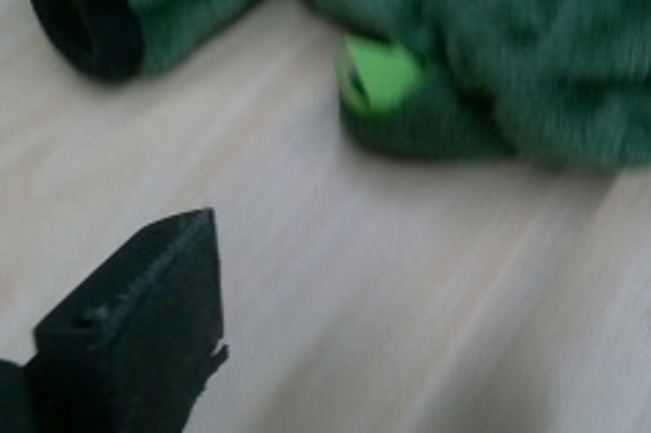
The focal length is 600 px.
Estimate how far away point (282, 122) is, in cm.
15.8
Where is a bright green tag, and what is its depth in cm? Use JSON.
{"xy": [376, 78], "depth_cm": 14.2}
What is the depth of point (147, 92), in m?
0.160
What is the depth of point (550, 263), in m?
0.142
